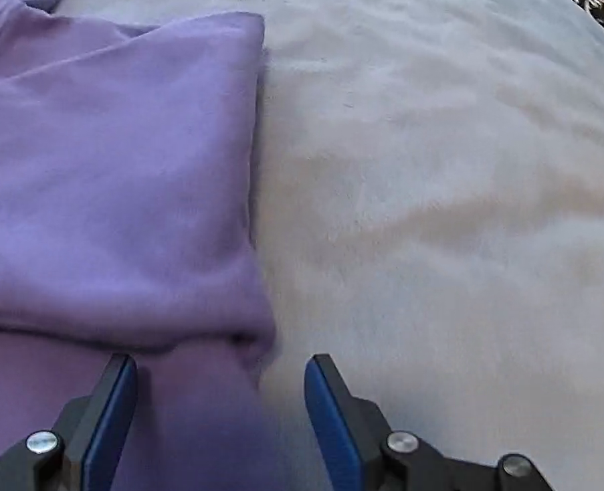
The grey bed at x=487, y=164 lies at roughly twenty centimetres from the camera.
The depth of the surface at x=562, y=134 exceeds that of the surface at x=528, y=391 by nine centimetres.
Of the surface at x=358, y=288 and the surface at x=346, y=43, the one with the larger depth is the surface at x=346, y=43.
